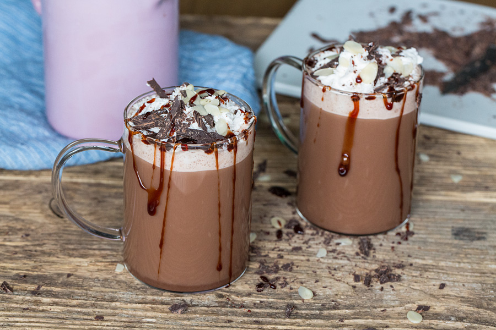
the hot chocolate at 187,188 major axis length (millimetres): 125
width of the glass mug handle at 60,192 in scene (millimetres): 50
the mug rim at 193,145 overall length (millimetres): 78
